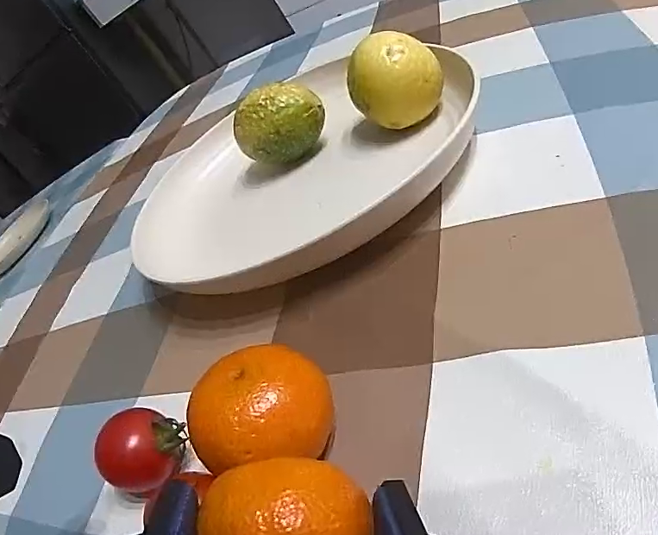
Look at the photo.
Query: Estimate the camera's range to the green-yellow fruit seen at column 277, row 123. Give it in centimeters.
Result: 26.7 cm
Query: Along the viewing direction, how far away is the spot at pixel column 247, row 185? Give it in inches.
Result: 11.9 in
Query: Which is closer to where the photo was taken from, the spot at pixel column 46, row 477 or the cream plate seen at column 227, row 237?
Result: The spot at pixel column 46, row 477
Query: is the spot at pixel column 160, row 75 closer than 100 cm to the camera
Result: No
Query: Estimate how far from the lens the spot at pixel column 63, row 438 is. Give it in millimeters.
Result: 221 mm
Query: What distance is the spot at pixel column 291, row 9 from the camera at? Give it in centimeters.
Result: 168.7 cm
